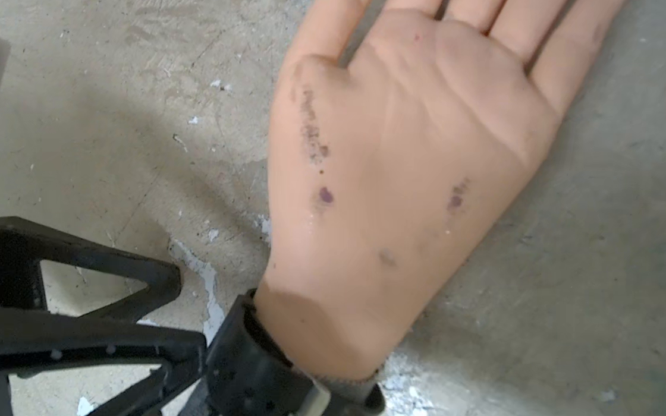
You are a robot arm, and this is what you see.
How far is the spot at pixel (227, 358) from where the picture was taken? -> About 4.9 inches.
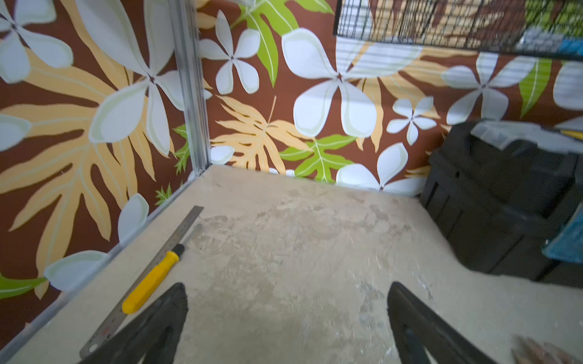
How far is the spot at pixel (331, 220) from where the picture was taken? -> About 15.2 inches.
